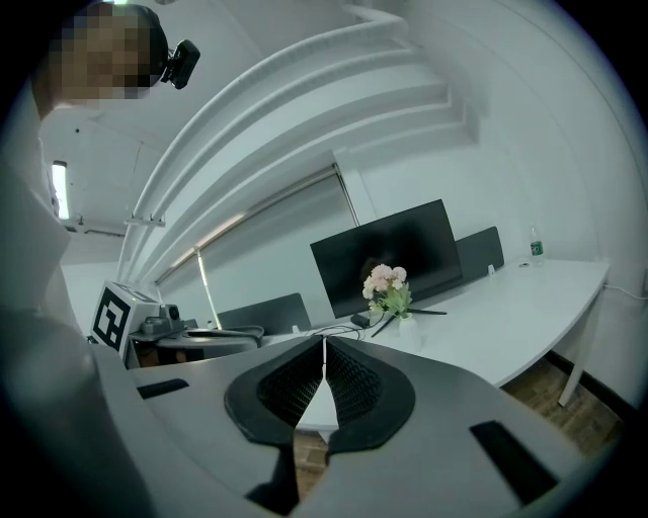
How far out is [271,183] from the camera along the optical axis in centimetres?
98.0

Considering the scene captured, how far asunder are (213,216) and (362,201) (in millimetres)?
1178

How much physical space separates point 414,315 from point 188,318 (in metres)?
2.393

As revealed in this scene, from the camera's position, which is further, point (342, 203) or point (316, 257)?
point (342, 203)

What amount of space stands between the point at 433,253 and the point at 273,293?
108.1cm

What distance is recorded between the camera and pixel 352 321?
72.1 cm

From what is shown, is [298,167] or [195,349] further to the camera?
[298,167]

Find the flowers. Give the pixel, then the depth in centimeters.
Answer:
(386, 287), 42.9 centimeters

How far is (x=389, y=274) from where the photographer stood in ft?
1.379

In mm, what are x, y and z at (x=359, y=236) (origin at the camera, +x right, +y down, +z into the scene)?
(137, -90, 601)

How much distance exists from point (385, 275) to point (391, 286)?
0.043 metres

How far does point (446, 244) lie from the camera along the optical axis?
53.5 centimetres

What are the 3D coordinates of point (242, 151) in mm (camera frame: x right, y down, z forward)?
(-551, -713, 818)

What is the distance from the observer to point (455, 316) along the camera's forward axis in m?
0.455

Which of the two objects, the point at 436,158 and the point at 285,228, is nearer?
the point at 436,158

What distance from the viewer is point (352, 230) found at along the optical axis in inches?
23.78

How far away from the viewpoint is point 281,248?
44.06 inches

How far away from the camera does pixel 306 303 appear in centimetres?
108.7
